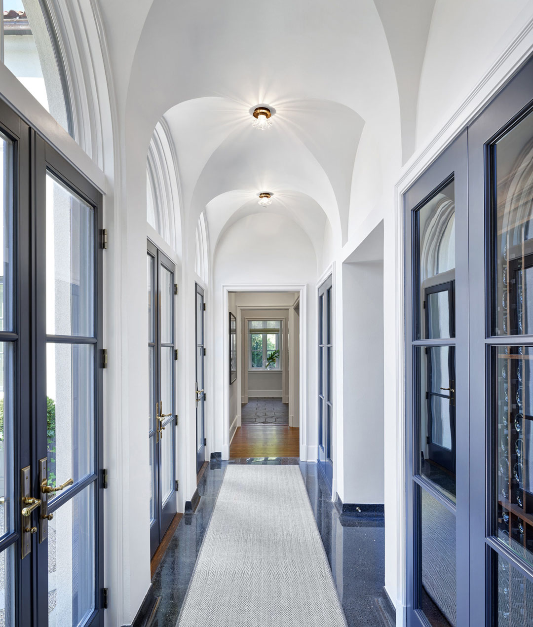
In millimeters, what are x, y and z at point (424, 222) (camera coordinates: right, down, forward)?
(679, -391, 1841)

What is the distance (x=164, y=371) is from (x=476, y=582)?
2.35m

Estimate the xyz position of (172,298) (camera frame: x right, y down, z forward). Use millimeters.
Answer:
(-749, -123, 3428)

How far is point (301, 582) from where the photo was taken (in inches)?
97.4

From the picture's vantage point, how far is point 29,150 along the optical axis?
1.32 metres

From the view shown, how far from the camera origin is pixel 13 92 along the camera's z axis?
1.21m

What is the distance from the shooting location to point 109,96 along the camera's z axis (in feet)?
6.19

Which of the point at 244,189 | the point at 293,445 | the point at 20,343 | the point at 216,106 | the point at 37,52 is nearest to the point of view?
the point at 20,343

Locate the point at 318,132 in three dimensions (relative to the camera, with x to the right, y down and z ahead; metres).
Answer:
(0.37, -1.31, 3.10)

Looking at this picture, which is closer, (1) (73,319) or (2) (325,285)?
(1) (73,319)

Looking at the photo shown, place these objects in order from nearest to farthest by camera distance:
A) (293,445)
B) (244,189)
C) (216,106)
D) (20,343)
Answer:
(20,343) → (216,106) → (244,189) → (293,445)

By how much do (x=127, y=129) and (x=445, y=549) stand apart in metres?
2.24

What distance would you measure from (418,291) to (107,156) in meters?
1.52

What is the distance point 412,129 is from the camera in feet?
6.35

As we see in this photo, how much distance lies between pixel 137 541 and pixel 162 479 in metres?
0.96

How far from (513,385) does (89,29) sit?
6.65 ft

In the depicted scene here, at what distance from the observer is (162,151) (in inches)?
119

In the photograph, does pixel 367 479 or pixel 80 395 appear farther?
pixel 367 479

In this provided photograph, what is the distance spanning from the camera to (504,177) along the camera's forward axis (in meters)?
1.20

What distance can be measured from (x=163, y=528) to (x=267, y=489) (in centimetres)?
132

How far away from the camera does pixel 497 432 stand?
124cm

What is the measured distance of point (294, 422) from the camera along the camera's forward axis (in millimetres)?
7355

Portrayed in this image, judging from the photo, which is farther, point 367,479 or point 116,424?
point 367,479
